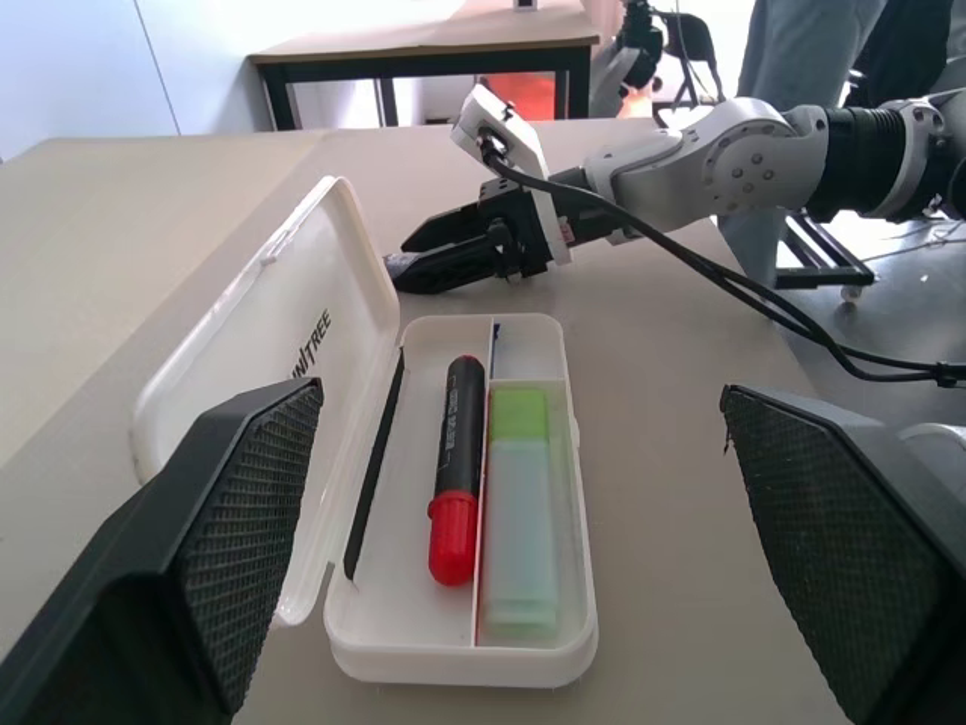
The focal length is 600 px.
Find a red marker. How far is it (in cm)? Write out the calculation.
Pixel: (452, 461)
Endpoints: (436, 469), (481, 472)
Span in the image = sqrt((481 - 436)^2 + (472 - 469)^2) = 45 px
Actual span: about 1.8 cm
Depth = focal length * actual span / span in the image = 600 * 1.8 / 45 = 24.0 cm
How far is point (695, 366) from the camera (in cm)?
29.7
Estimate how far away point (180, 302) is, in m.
0.392
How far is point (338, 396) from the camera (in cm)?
26.6
